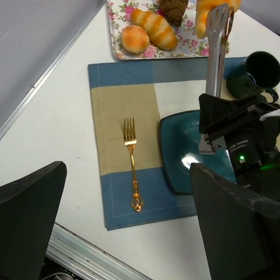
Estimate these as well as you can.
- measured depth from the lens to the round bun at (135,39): 51.8 centimetres
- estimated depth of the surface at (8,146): 47.2 centimetres
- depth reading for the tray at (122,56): 54.2 centimetres
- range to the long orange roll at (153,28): 53.5 centimetres
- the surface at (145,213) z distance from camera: 49.0 centimetres
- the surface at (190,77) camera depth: 56.0 centimetres
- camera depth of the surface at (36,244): 10.7 centimetres
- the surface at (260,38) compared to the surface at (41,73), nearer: The surface at (41,73)
